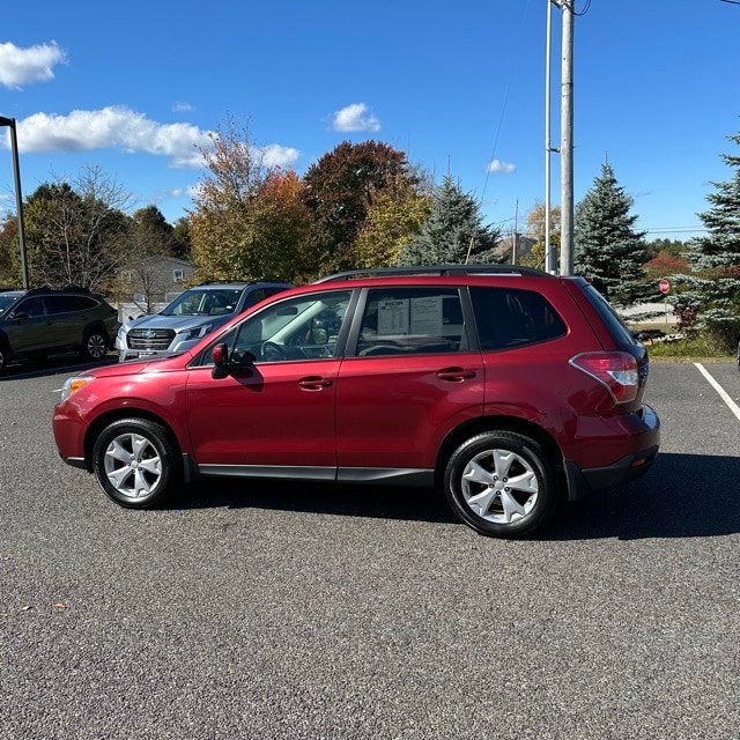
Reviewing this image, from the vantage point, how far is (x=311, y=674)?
2930 millimetres

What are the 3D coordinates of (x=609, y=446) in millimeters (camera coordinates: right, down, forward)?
(1494, 479, 4191)

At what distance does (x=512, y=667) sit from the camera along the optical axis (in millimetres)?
2965

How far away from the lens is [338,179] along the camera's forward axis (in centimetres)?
4575

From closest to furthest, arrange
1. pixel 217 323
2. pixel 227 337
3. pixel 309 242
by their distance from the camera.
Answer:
pixel 227 337
pixel 217 323
pixel 309 242

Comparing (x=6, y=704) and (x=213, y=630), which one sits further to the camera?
(x=213, y=630)

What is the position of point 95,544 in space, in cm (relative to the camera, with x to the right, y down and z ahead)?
(-182, 115, 445)

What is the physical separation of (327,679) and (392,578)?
1044 millimetres

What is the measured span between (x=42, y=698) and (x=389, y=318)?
293 cm

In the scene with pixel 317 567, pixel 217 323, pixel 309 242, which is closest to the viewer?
pixel 317 567

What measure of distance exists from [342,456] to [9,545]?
2.27 metres

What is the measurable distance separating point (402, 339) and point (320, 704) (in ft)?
8.06

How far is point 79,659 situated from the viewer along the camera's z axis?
307 cm

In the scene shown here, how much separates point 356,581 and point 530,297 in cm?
211

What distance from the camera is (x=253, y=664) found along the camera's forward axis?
9.90ft

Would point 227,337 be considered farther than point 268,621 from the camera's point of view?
Yes

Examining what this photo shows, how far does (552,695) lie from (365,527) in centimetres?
210

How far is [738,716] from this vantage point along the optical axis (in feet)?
8.54

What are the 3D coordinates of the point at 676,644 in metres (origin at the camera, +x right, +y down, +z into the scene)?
(1.43, 1.28, 3.13)

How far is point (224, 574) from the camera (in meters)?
3.97

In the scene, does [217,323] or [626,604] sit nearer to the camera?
[626,604]

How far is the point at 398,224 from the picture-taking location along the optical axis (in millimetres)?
33250

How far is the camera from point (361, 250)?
118ft
